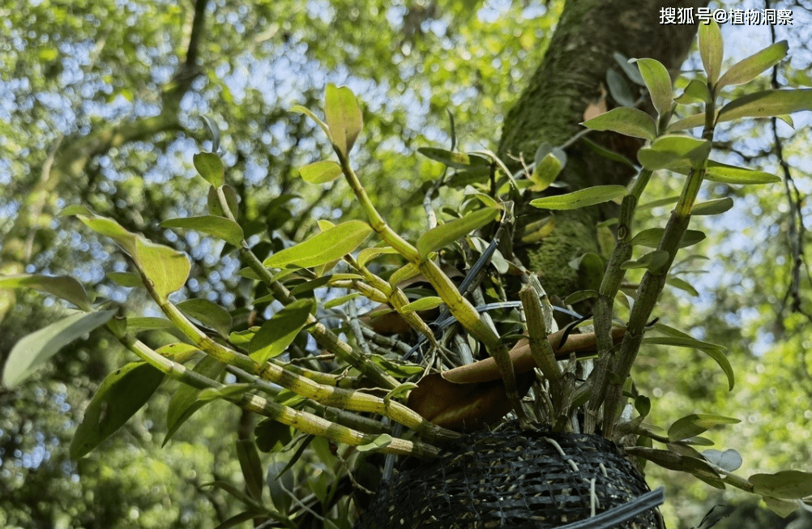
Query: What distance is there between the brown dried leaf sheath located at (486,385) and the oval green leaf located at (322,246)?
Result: 15.1 centimetres
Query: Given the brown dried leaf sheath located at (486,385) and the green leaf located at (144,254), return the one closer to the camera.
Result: the green leaf
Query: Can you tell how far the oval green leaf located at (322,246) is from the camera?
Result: 45.3 centimetres
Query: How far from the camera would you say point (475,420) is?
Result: 53.7 centimetres
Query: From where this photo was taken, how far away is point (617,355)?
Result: 53.1 centimetres
